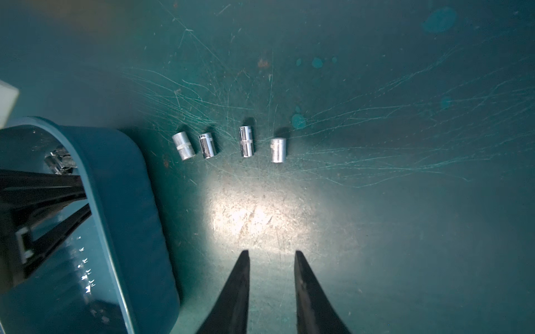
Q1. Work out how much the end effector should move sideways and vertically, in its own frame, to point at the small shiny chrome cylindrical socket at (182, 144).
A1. Left: 7.8 cm, then up: 2.5 cm

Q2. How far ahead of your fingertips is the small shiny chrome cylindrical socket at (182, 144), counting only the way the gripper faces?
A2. ~9.7 cm

